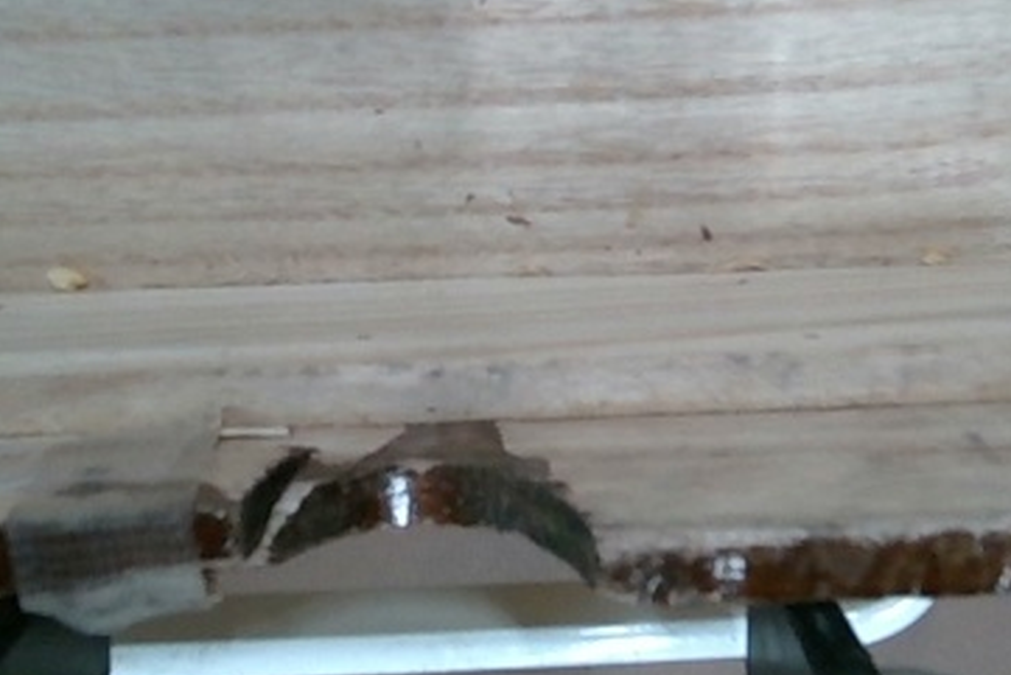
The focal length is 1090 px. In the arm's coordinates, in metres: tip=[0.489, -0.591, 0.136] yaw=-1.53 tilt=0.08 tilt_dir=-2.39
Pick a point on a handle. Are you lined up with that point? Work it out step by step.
Handle: at (410, 639)
Spot straight below the gripper: (432, 492)
Error right in the picture ≈ -0.005 m
Error up in the picture ≈ -0.028 m
Picture right, in the arm's axes = (cos(yaw), sin(yaw)) = (cos(-1.53), sin(-1.53)) = (0.041, -0.999)
Picture up, in the arm's axes = (-sin(yaw), cos(yaw)) = (0.999, 0.041)
Move = error right * picture right + error up * picture up = -0.005 * (0.041, -0.999) + (-0.028) * (0.999, 0.041) = (-0.028, 0.004) m
New position = tip + move = (0.489, -0.591) + (-0.028, 0.004) = (0.461, -0.587) m
Length of the move = sqrt((-0.028)^2 + 0.004^2) = 0.028 m
Lined up (within 0.02 m)? 0.028 >= 0.02, so no
